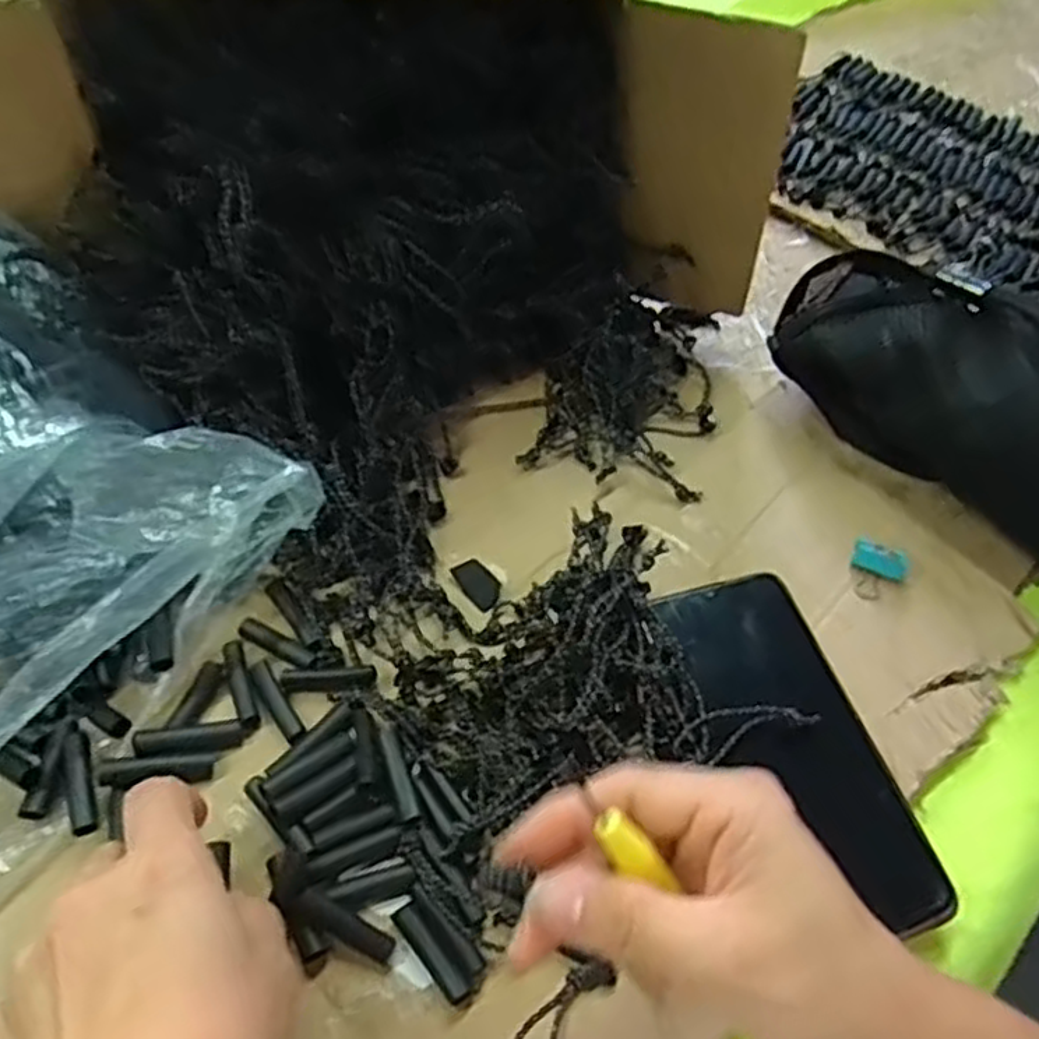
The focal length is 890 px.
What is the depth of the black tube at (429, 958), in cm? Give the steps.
Opposite edges: (403, 905), (468, 1002)
True size ≈ 4.0 cm
Apparent size = sqrt((468 - 403)^2 + (1002 - 905)^2) = 117 px
Distance = focal length * true size / apparent size = 890 * 4.0 / 117 = 30.4 cm
